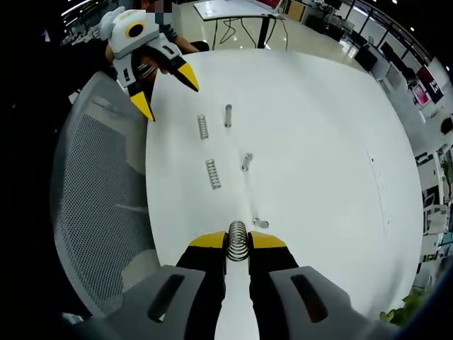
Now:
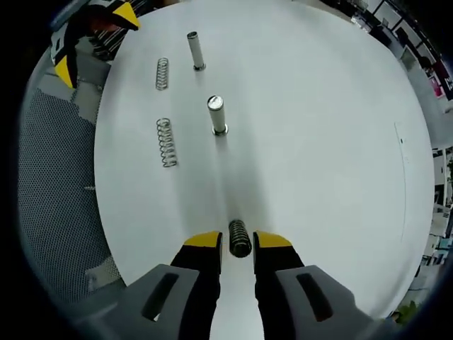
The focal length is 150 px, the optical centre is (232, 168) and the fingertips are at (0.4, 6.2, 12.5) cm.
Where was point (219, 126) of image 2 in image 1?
[245, 163]
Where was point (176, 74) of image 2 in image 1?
[213, 128]
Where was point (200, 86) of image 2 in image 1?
[230, 138]
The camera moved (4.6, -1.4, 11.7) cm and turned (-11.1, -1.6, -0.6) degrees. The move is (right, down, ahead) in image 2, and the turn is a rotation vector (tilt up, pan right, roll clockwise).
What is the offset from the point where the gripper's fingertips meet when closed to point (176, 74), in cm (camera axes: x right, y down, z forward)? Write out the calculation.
Same point in image 1: (213, 128)
Lens distortion: too large to triangulate
Depth ≈ 16.3 cm
Right of the camera ≈ -7.5 cm
Down from the camera ≈ -12.7 cm
From the fingertips = (right, down, depth) − fingertips = (-7.5, -12.7, 16.3) − (0.4, 6.2, 12.5) = (-7.9, -18.9, 3.8) cm
Is that point where the fingertips would close? no
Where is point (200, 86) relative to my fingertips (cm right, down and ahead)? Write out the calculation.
Same point in image 1: (230, 138)
Lens distortion: too large to triangulate
Depth ≈ 16.1 cm
Right of the camera ≈ -3.8 cm
Down from the camera ≈ -10.0 cm
From the fingertips = (right, down, depth) − fingertips = (-3.8, -10.0, 16.1) − (0.4, 6.2, 12.5) = (-4.2, -16.2, 3.6) cm
Is that point where the fingertips would close? no
